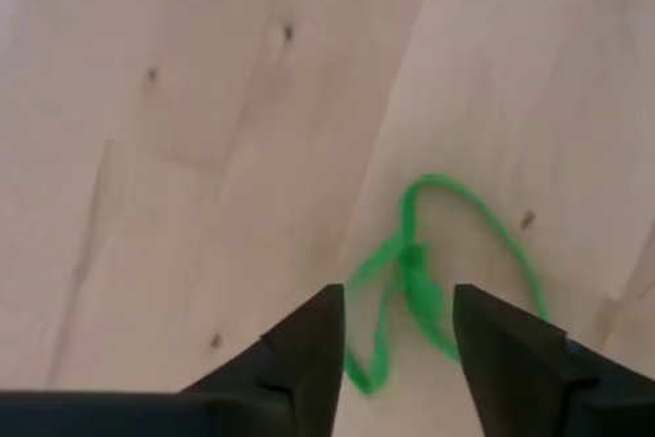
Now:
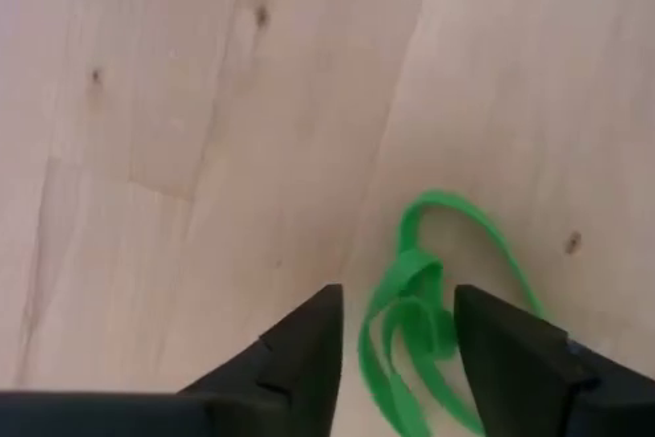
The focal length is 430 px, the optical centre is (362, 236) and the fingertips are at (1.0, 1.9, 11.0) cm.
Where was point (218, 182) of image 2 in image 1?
[243, 165]
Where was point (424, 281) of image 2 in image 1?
[415, 253]
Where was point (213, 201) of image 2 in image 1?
[238, 181]
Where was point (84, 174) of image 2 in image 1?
[132, 153]
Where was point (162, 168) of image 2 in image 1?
[198, 152]
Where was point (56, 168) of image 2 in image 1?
[110, 149]
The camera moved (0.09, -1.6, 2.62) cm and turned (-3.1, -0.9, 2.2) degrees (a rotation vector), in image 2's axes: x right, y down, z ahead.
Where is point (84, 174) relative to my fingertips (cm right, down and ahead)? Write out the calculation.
In image 1: (132, 153)
Lens distortion: small
Without the rotation = (132, 153) rotated by (3.1, 0.9, -2.2) degrees = (135, 138)
Parallax in x = 135 - 84 = 51 px
Pixels from centre = 135 - 362 = -227 px
Depth = (focal length * move right - pixels from centre * move ahead) / parallax = (430 * 0.09 - (-227) * 2.62) / 51 = (38.7 - (-594.74)) / 51 = 633.44 / 51 = 12.4 cm
Right of the camera = (x - centre x) * depth / focal length = (84 - 362) * 12.4 / 430 = -8.0 cm
Down from the camera = (y - centre y) * depth / focal length = (174 - 236) * 12.4 / 430 = -1.8 cm
From the fingertips = (right, down, depth) - fingertips = (-8.0, -1.8, 12.4) - (1.0, 1.9, 11.0) = (-9.0, -3.7, 1.4) cm
Would closing now pinch that exact spot? no
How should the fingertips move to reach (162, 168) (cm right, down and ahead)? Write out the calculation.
In image 1: (198, 152)
Lens distortion: small
Without the rotation = (198, 152) rotated by (3.1, 0.9, -2.2) degrees = (200, 134)
Parallax in x = 200 - 162 = 38 px
Pixels from centre = 200 - 362 = -162 px
Depth = (focal length * move right - pixels from centre * move ahead) / parallax = (430 * 0.09 - (-162) * 2.62) / 38 = (38.7 - (-424.44)) / 38 = 463.14 / 38 = 12.2 cm
Right of the camera = (x - centre x) * depth / focal length = (162 - 362) * 12.2 / 430 = -5.7 cm
Down from the camera = (y - centre y) * depth / focal length = (168 - 236) * 12.2 / 430 = -1.9 cm
From the fingertips = (right, down, depth) - fingertips = (-5.7, -1.9, 12.2) - (1.0, 1.9, 11.0) = (-6.7, -3.8, 1.2) cm
Would closing now pinch that exact spot? no
